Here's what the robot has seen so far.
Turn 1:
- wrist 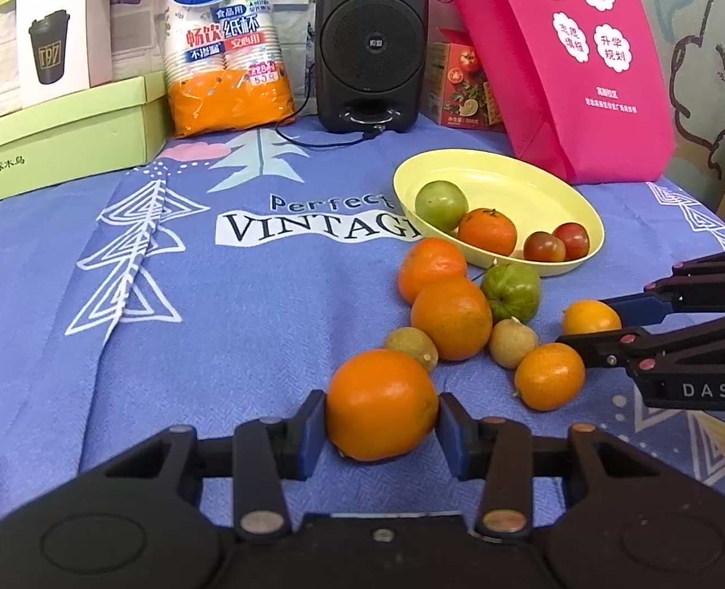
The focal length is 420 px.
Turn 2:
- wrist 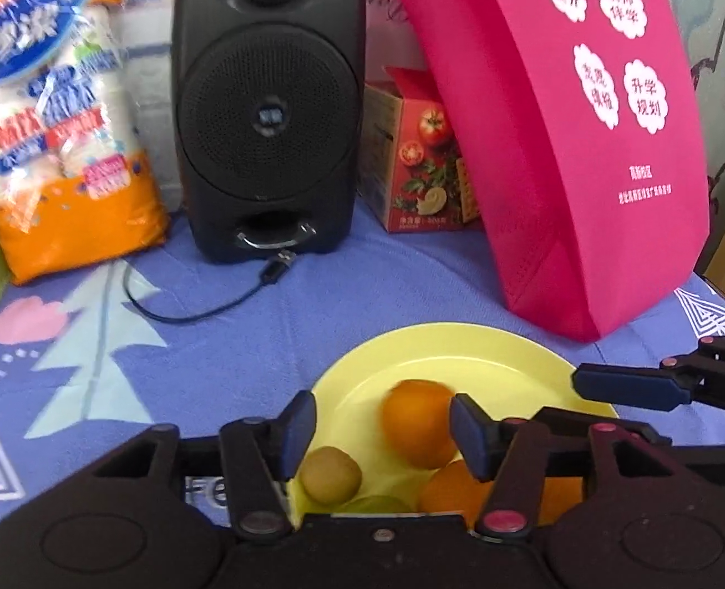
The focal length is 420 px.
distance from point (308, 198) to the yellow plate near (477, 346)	5.9 in.
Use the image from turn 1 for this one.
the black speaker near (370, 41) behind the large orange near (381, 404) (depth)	10.3 in.
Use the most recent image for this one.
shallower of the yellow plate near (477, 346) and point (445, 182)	The yellow plate near (477, 346).
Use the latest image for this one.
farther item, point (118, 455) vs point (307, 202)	Point (307, 202).
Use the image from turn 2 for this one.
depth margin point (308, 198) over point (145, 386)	2.9 in.
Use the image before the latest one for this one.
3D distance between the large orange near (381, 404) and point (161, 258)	7.7 in.
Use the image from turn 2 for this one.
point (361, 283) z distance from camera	11.4 in.
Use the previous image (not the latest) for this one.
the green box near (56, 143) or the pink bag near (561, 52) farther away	The pink bag.
